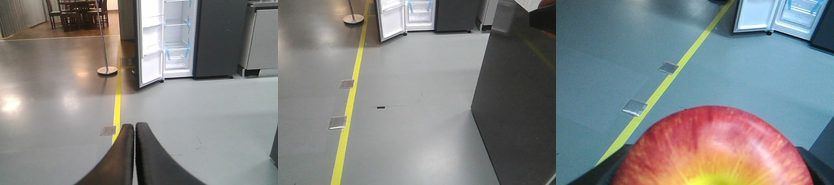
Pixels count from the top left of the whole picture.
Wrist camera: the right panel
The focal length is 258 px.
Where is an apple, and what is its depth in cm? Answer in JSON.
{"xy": [713, 176], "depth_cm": 8.6}
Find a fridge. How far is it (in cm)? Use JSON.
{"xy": [802, 6], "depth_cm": 226.1}
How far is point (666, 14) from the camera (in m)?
2.457
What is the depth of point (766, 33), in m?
2.422
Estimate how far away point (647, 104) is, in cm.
166.9
